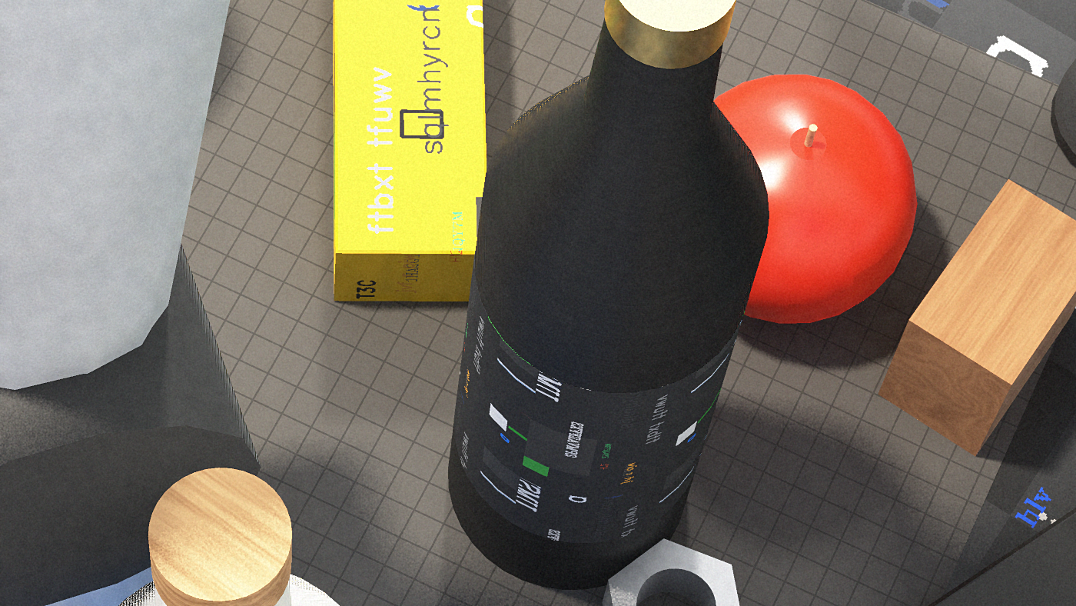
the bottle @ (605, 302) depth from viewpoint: 81.5 cm
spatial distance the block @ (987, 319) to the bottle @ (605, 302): 20.3 cm
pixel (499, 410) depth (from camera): 89.5 cm
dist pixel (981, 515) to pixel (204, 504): 40.2 cm
